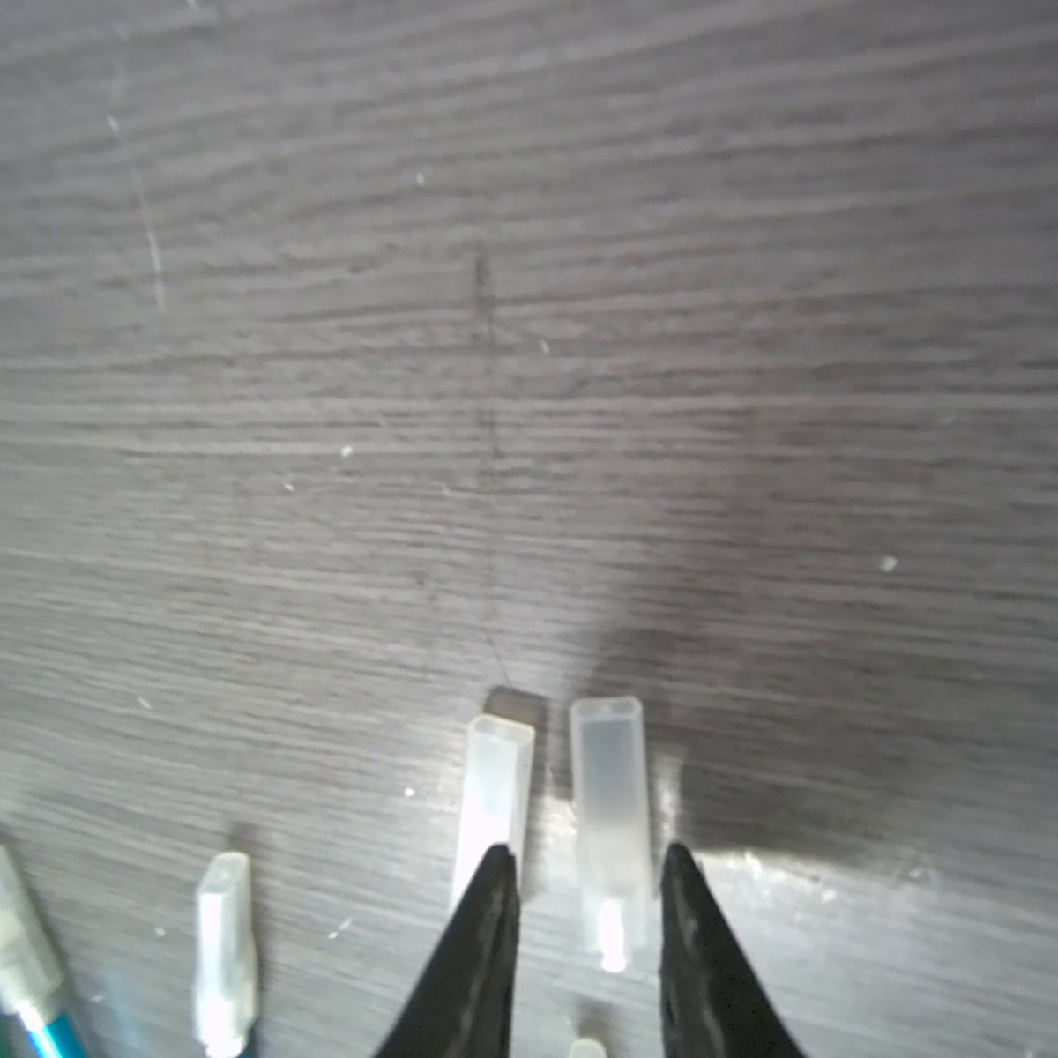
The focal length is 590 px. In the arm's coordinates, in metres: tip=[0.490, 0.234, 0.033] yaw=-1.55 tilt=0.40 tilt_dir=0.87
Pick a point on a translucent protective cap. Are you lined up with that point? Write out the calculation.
Translucent protective cap: at (607, 721)
Where the gripper would land: (615, 839)
Error right in the picture ≈ -0.003 m
Error up in the picture ≈ 0.019 m
Picture right, in the arm's axes = (cos(yaw), sin(yaw)) = (cos(-1.55), sin(-1.55)) = (0.021, -1.000)
Picture up, in the arm's axes = (-sin(yaw), cos(yaw)) = (1.000, 0.021)
Move = error right · picture right + error up · picture up = -0.003 · (0.021, -1.000) + 0.019 · (1.000, 0.021) = (0.019, 0.003) m
Goal = tip + move = (0.490, 0.234) + (0.019, 0.003) = (0.509, 0.237) m
Distance to move = √(0.019² + 0.003²) = 0.019 m
Lined up (within 0.02 m)? 0.019 < 0.02, so yes
